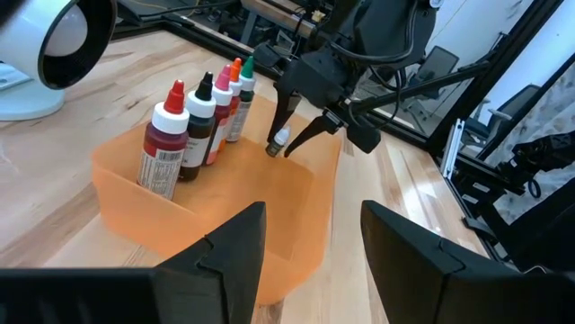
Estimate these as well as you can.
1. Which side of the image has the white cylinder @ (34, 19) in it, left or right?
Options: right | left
left
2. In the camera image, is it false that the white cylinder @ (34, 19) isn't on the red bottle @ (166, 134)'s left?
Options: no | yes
yes
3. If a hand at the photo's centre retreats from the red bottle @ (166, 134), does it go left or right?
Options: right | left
right
